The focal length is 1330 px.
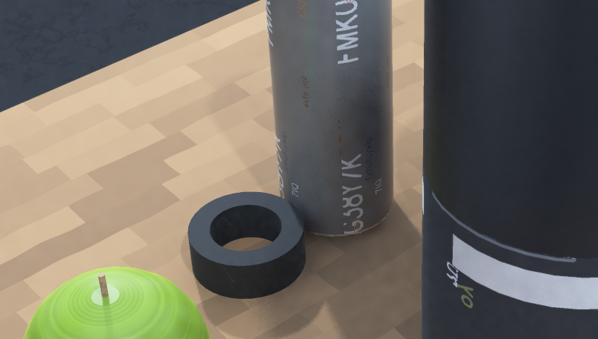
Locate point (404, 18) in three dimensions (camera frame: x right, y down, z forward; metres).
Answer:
(0.060, -0.087, 0.761)

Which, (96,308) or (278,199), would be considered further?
(278,199)

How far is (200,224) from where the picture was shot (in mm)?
590

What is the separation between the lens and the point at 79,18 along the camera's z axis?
211.3 cm

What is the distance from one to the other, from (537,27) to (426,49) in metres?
0.050

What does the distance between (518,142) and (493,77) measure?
0.019m

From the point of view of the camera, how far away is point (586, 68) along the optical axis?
0.320m

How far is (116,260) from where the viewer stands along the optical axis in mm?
603

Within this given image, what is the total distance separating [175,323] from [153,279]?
2.3 cm

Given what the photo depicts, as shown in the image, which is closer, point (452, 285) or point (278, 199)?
point (452, 285)

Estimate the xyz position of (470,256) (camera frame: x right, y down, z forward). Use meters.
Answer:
(0.048, 0.024, 0.374)

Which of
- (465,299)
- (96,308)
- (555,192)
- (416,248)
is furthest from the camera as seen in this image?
(416,248)

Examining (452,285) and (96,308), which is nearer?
(452,285)

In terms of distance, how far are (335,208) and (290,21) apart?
0.095 metres

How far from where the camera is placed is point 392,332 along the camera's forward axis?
0.557m

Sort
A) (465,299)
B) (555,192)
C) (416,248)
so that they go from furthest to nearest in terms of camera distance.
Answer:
(416,248), (465,299), (555,192)

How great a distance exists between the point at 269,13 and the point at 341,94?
0.148ft

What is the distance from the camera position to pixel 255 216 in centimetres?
60.3

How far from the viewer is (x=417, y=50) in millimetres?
732

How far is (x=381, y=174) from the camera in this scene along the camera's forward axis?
1.948ft

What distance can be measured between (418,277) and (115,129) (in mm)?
192

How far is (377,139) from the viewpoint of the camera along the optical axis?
0.580m

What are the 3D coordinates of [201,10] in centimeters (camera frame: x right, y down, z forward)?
(-15.5, -25.3, 211.5)
